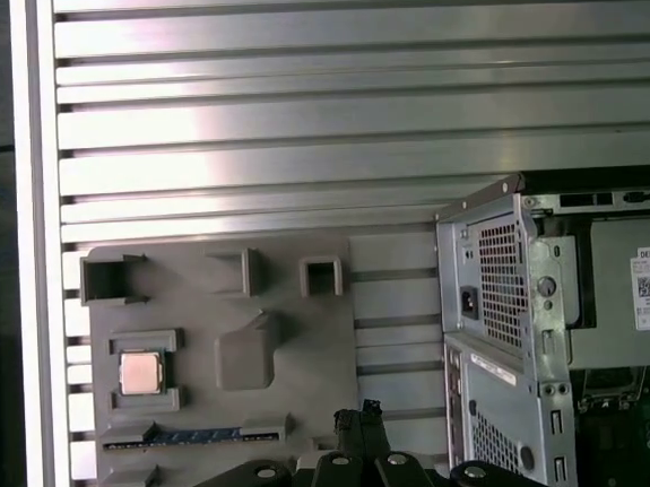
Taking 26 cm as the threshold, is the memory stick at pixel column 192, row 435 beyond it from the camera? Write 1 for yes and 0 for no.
1

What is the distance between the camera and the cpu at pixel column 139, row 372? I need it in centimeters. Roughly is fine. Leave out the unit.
36

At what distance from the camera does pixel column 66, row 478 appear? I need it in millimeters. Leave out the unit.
371

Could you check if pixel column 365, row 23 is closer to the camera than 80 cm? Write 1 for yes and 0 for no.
1

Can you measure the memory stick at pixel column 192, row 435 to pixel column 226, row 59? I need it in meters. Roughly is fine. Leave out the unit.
0.32

